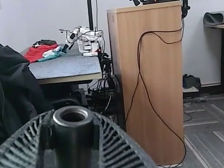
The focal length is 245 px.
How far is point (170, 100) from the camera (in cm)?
122.7
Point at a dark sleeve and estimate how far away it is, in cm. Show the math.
Location: (72, 147)
Opposite edges: (53, 146), (92, 146)
Size in pixels = 92 - 53 = 39 px
Real size ≈ 2.0 cm
Distance = focal length · real size / size in pixels = 245 · 2.0 / 39 = 12.6 cm
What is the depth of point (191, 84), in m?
2.015
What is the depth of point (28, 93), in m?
0.829
